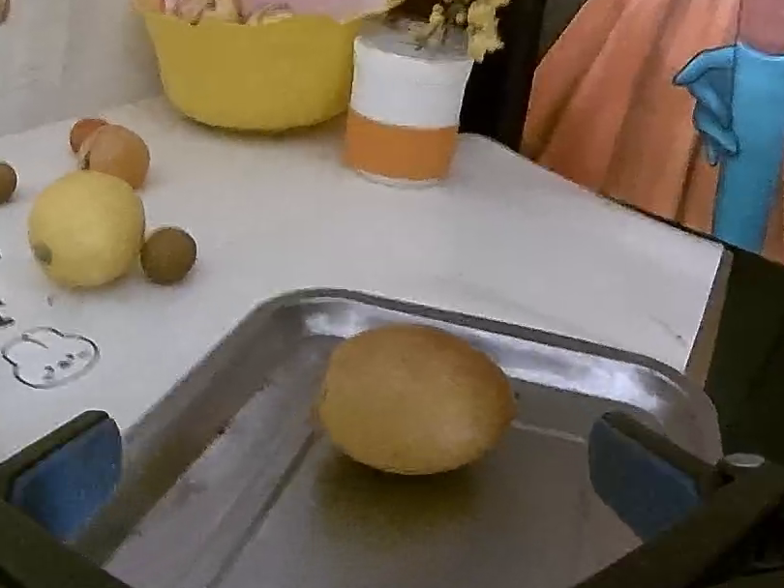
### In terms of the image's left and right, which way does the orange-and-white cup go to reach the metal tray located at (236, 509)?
left

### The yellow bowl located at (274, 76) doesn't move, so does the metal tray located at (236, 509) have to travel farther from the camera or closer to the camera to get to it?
farther

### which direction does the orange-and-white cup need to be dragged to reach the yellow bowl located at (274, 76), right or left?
left

